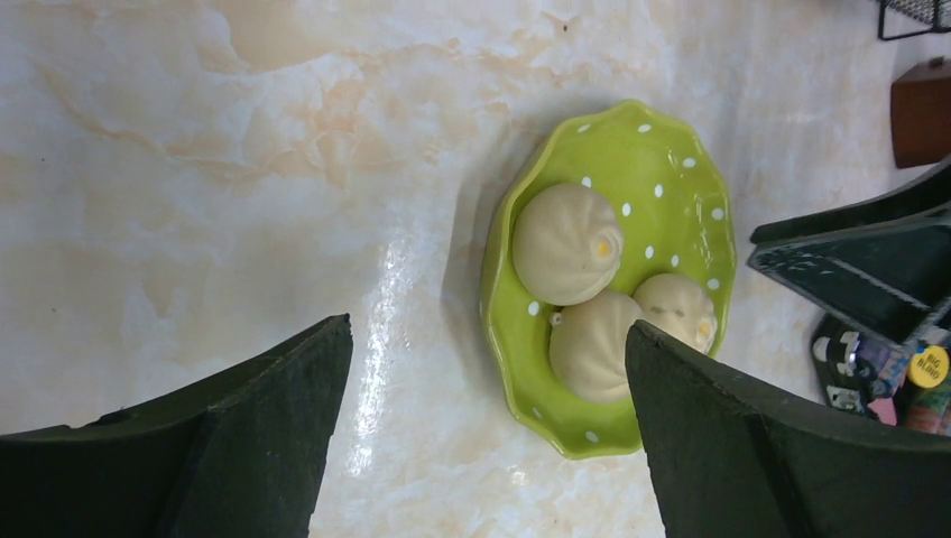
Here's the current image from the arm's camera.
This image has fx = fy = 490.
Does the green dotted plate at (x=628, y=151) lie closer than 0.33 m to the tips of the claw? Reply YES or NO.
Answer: YES
